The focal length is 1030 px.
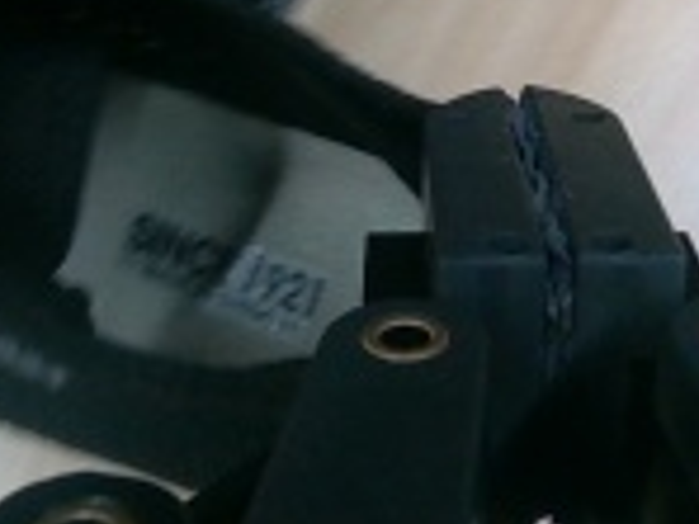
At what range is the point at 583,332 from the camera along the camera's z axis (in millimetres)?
90

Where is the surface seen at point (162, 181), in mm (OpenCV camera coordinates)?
(-42, -19, 240)

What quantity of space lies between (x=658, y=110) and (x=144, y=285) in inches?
4.97

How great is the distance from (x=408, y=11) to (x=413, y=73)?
1.5 cm

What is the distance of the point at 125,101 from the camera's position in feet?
0.80

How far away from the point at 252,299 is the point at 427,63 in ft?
0.23

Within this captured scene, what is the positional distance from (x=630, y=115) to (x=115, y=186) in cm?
12.1

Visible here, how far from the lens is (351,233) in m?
0.24

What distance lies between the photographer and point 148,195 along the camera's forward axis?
0.24 meters

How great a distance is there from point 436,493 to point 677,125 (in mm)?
193

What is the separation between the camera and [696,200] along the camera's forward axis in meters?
0.23

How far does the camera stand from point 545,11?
0.24 m

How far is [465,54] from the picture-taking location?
240 millimetres

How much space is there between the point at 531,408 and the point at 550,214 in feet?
0.06

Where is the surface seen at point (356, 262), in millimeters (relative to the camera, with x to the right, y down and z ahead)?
(2, 0, 236)

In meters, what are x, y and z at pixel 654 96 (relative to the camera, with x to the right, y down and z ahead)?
(0.073, -0.039, 0.237)

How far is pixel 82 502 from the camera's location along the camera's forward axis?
0.07m

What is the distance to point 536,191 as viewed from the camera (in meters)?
0.10
